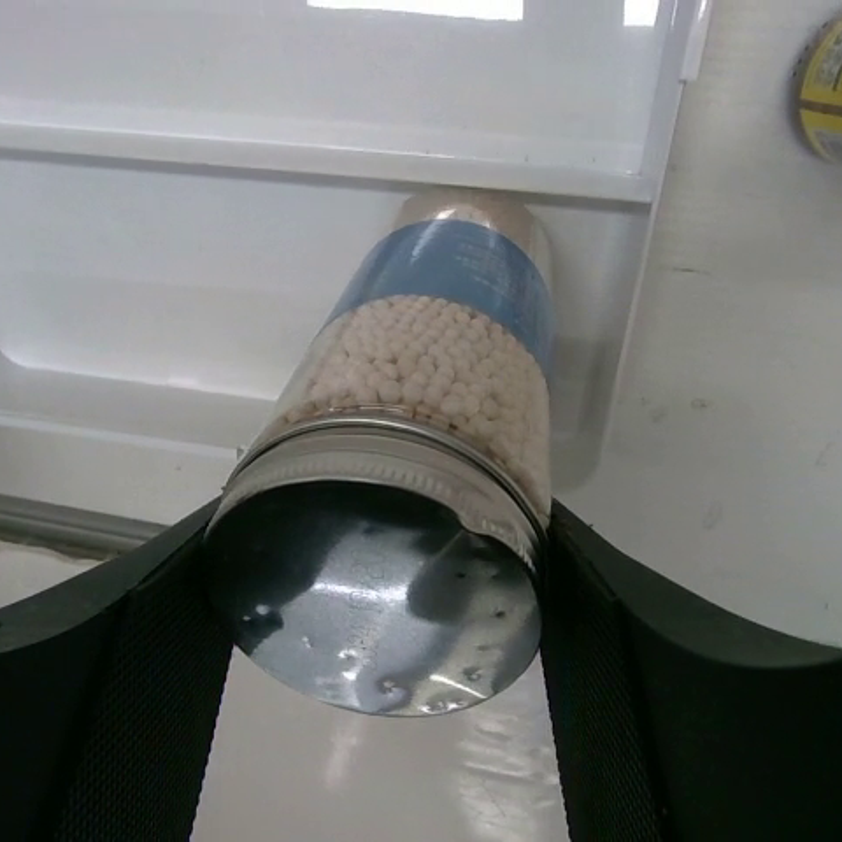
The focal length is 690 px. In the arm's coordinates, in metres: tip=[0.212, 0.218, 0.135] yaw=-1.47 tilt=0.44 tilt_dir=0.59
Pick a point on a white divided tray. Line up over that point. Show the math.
White divided tray: at (125, 197)
Going straight down, the gripper lands at: (390, 507)
Error right in the image ≈ -0.133 m
Error up in the image ≈ 0.041 m
Image right, in the arm's axes = (cos(yaw), sin(yaw)) = (cos(-1.47), sin(-1.47)) = (0.101, -0.995)
Image up, in the arm's axes = (-sin(yaw), cos(yaw)) = (0.995, 0.101)
Move = error right × image right + error up × image up = -0.133 × (0.101, -0.995) + 0.041 × (0.995, 0.101) = (0.027, 0.136) m
New position = tip + move = (0.212, 0.218) + (0.027, 0.136) = (0.239, 0.354) m
Length of the move = √(0.027² + 0.136²) = 0.139 m
Lined up to begin with (within 0.02 m)? 0.139 ≥ 0.02, so no
